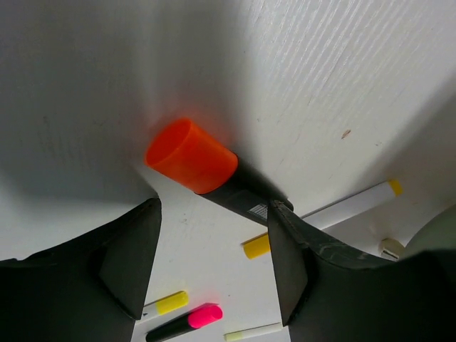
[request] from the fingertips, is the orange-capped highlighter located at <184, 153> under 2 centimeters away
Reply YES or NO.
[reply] NO
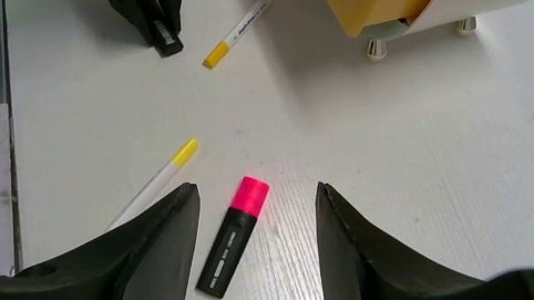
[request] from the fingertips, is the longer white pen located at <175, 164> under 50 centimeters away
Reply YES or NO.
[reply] YES
